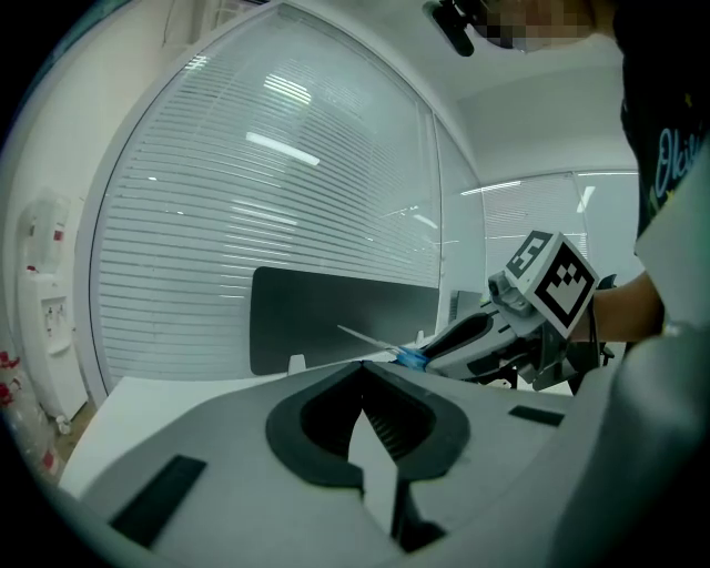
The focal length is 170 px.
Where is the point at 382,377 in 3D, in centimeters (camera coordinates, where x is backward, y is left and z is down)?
(-8.5, -1.4, 5.5)

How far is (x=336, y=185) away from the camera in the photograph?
45.6 cm

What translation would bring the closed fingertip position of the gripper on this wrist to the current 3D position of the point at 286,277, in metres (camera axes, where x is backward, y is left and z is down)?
(-0.231, 0.158, -0.057)

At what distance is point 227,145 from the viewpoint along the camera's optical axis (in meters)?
0.260

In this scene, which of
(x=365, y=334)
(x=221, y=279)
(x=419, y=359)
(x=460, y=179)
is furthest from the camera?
(x=460, y=179)

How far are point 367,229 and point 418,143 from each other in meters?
0.701

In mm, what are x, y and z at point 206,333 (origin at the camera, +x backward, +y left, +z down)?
(-263, 304, 109)

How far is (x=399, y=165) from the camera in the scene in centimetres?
64.4

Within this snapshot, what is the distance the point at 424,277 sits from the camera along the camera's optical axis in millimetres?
766

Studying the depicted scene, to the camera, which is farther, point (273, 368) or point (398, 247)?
point (398, 247)

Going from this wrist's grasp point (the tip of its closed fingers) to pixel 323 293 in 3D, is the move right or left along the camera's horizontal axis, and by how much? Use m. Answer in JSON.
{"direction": "left", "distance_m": 0.089}

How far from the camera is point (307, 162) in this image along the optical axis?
393 millimetres

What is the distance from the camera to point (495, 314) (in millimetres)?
152

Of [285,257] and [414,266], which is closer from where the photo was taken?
[285,257]

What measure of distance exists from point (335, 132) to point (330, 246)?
0.390 m

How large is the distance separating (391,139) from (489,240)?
5.733 ft

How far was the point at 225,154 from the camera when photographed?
262 mm

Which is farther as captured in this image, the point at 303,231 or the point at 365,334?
the point at 365,334

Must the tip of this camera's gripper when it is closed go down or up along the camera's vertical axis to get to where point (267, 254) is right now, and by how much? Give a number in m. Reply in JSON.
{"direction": "up", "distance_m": 0.110}

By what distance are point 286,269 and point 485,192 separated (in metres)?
2.440

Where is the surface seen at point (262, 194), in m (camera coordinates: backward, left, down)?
(-0.329, 0.217, -0.195)

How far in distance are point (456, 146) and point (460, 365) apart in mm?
1892

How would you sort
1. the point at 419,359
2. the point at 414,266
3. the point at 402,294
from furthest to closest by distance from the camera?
1. the point at 414,266
2. the point at 402,294
3. the point at 419,359

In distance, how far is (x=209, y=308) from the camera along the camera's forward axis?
268 millimetres

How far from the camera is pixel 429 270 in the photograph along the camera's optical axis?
79.7 cm

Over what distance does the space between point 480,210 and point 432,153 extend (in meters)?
1.191

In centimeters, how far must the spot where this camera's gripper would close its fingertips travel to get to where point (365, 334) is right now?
39.9
